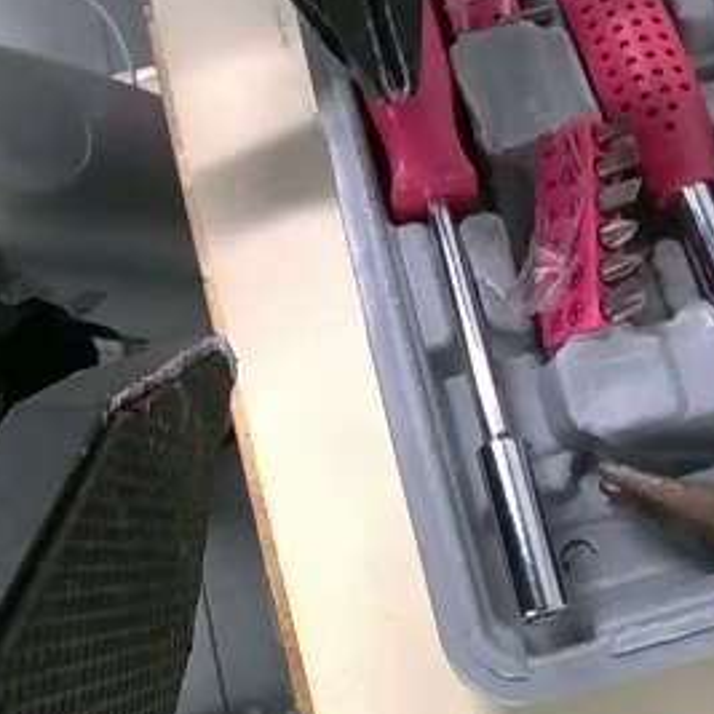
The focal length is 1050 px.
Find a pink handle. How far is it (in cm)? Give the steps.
Position in the image: (613, 9)
Endpoints: (575, 37), (661, 0)
Size in pixels = √((661 − 575)² + (37 − 0)²) = 94 px
Real size ≈ 2.1 cm
Distance from the camera = focal length × real size ÷ size in pixels = 1050 × 2.1 ÷ 94 = 23.5 cm
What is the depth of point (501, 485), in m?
0.20
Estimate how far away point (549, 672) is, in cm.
18.5
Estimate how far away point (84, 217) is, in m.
0.36
